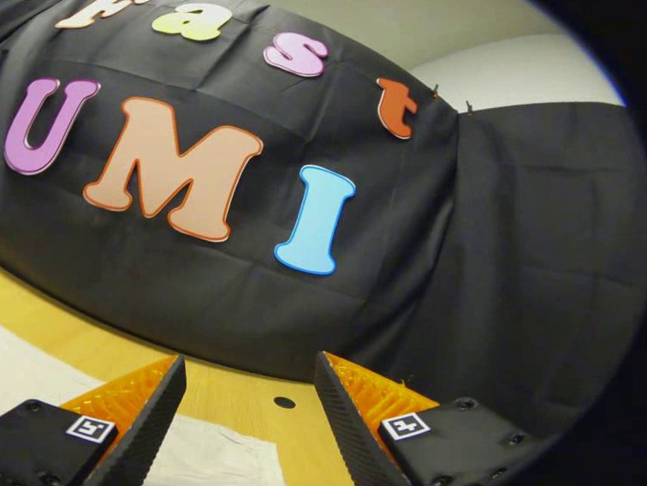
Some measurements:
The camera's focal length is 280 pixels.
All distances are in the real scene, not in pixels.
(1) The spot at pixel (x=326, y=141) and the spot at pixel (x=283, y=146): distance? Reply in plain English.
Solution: The spot at pixel (x=283, y=146) lies at a distance from the spot at pixel (x=326, y=141) of about 125 millimetres.
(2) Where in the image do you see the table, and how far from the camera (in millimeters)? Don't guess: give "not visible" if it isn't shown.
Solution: (x=77, y=346), 361 millimetres
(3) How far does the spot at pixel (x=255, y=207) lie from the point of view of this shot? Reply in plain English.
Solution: In this image, the depth of the spot at pixel (x=255, y=207) is roughly 595 millimetres.
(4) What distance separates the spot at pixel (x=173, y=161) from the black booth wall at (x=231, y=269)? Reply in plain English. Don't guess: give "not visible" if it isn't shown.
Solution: Measured point to point, the spot at pixel (x=173, y=161) and the black booth wall at (x=231, y=269) are 301 millimetres apart.
